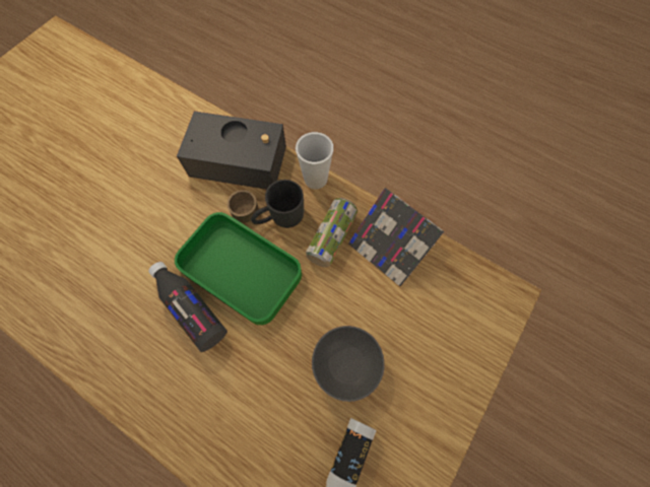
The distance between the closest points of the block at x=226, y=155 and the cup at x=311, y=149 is 4.8 cm.
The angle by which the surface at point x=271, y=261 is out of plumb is 90 deg.
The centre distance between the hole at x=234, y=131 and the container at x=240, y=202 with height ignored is 14.2 cm.
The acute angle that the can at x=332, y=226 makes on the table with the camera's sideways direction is 64 deg.
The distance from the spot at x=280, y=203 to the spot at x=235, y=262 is 15.3 cm.
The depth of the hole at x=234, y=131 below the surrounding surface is 1.4 cm.
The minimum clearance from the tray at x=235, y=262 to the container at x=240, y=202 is 0.7 cm.
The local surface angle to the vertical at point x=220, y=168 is 1 deg.
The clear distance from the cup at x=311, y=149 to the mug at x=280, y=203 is 3.2 cm.
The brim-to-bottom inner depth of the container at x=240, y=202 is 3.0 cm.
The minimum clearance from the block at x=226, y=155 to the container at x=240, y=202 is 2.7 cm.
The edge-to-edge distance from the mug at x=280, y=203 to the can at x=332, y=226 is 4.4 cm.
